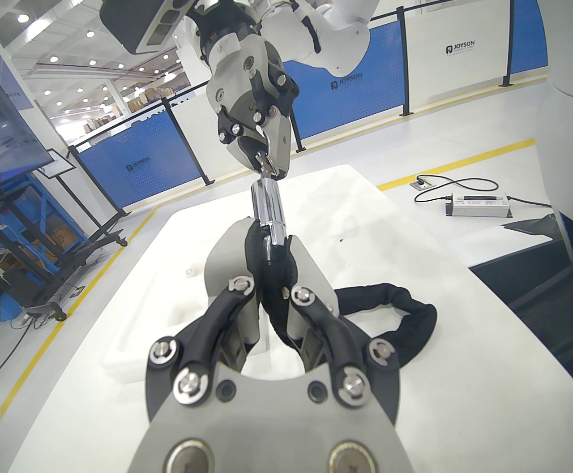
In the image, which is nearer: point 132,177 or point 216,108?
point 216,108

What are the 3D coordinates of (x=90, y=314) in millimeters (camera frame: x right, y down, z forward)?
(-1383, 557, 1543)

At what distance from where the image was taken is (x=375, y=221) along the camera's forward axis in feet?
1.28

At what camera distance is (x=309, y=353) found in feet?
0.28

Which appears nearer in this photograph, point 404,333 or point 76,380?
point 404,333

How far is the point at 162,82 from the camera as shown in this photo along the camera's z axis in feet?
14.46

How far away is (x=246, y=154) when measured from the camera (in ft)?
0.59

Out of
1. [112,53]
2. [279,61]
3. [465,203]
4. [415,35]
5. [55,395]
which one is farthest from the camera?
[112,53]

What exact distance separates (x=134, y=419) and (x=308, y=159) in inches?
105.54

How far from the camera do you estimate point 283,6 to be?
0.610ft

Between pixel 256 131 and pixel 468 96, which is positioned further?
pixel 468 96

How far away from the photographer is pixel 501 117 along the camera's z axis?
5.905ft

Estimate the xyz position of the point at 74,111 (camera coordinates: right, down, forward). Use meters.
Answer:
(-3.416, -2.207, 3.386)

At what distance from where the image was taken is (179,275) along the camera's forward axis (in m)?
0.37

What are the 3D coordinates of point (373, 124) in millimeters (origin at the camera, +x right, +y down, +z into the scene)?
(1300, -1519, 2750)

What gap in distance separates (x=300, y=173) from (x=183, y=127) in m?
1.73

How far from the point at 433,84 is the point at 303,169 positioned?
2123mm

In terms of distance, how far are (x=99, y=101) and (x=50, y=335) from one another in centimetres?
457.9

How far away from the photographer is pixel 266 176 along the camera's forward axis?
0.586 feet

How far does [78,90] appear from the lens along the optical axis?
3.62 meters

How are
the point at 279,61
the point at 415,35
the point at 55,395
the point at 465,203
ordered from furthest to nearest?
the point at 415,35
the point at 465,203
the point at 55,395
the point at 279,61

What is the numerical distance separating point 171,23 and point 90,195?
387.9 cm

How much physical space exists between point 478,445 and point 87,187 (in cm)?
410.9
